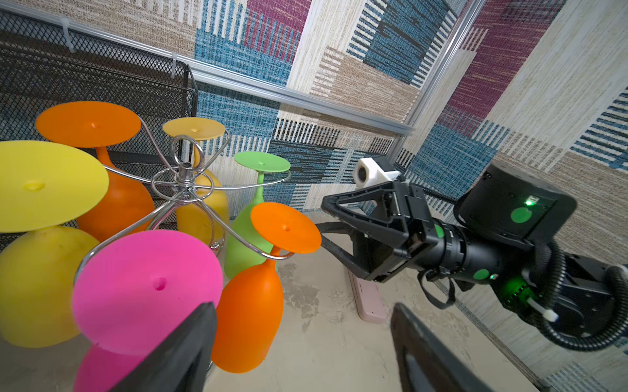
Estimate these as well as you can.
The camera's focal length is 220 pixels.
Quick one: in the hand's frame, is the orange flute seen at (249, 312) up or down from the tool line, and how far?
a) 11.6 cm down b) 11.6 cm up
a
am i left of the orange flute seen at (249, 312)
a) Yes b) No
b
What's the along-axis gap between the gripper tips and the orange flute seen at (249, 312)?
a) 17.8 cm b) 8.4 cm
b
